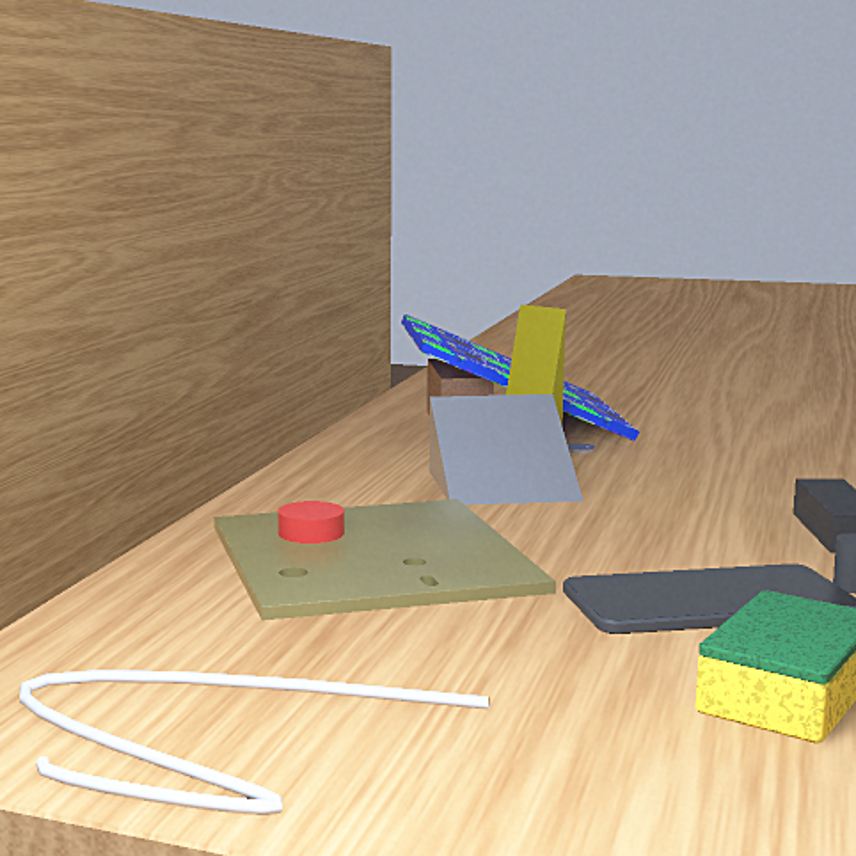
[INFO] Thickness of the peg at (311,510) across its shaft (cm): 4.4 cm
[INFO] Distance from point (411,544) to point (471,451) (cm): 17.4 cm
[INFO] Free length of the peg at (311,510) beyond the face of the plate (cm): 1.6 cm
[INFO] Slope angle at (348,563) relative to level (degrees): 0 degrees
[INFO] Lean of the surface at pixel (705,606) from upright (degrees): 89 degrees
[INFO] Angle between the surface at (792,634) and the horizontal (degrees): 0 degrees
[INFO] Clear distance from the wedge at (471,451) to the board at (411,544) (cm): 1.1 cm
